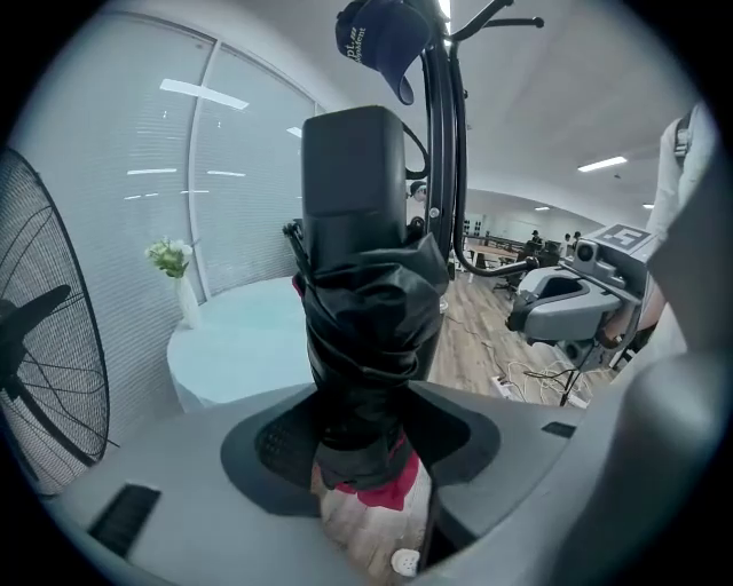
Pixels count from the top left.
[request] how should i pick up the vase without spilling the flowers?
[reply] grip its body gently, keep it upright
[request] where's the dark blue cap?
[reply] it's hanging near the top of the black upright pole.
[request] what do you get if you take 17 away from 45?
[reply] 45 minus 17 is 28.
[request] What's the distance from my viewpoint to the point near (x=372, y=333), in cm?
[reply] 7.1 cm
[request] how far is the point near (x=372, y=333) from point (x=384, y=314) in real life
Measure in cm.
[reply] 1.0 cm
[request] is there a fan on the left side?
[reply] yes, a black one
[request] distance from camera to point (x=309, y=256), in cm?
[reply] 7.4 cm
